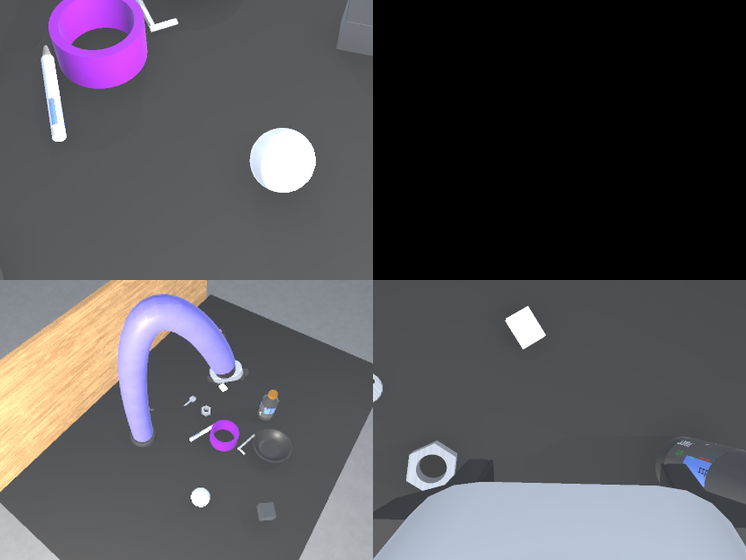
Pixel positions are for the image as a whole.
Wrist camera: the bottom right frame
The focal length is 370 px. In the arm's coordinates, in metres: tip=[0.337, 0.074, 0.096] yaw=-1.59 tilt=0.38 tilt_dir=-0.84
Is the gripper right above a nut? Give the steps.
Nut: at (416, 470)
Spot straight below the gripper: (530, 433)
Gap right in the picture: about -0.084 m
Gap up in the picture: about -0.024 m
Picture right, in the arm's axes = (cos(yaw), sin(yaw)) = (cos(-1.59), sin(-1.59)) = (-0.019, -1.000)
Picture up, in the arm's axes = (-sin(yaw), cos(yaw)) = (1.000, -0.019)
Move = gap right * picture right + gap up * picture up = -0.084 * (-0.019, -1.000) + (-0.024) * (1.000, -0.019) = (-0.022, 0.084) m
Target = tip + move = (0.337, 0.074) + (-0.022, 0.084) = (0.315, 0.158) m
Length of the move = sqrt((-0.022)^2 + 0.084^2) = 0.087 m
Lined up (within 0.02 m)? 0.087 >= 0.02, so no
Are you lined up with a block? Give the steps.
Block: at (524, 327)
Spot straight below the gripper: (530, 433)
Gap right in the picture: about -0.008 m
Gap up in the picture: about 0.086 m
Picture right, in the arm's axes = (cos(yaw), sin(yaw)) = (cos(-1.59), sin(-1.59)) = (-0.019, -1.000)
Picture up, in the arm's axes = (-sin(yaw), cos(yaw)) = (1.000, -0.019)
Move = gap right * picture right + gap up * picture up = -0.008 * (-0.019, -1.000) + 0.086 * (1.000, -0.019) = (0.086, 0.006) m
Target = tip + move = (0.337, 0.074) + (0.086, 0.006) = (0.423, 0.080) m
Length of the move = sqrt(0.086^2 + 0.006^2) = 0.086 m
Lined up (within 0.02 m)? 0.086 >= 0.02, so no
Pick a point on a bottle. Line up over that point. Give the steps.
Bottle: at (742, 479)
Spot straight below the gripper: (530, 433)
Gap right in the picture: about 0.125 m
Gap up in the picture: about -0.020 m
Picture right, in the arm's axes = (cos(yaw), sin(yaw)) = (cos(-1.59), sin(-1.59)) = (-0.019, -1.000)
Picture up, in the arm's axes = (-sin(yaw), cos(yaw)) = (1.000, -0.019)
Move = gap right * picture right + gap up * picture up = 0.125 * (-0.019, -1.000) + (-0.020) * (1.000, -0.019) = (-0.022, -0.125) m
Target = tip + move = (0.337, 0.074) + (-0.022, -0.125) = (0.315, -0.051) m
Length of the move = sqrt((-0.022)^2 + (-0.125)^2) = 0.127 m
Lined up before the move (within 0.02 m)? 0.127 >= 0.02, so no
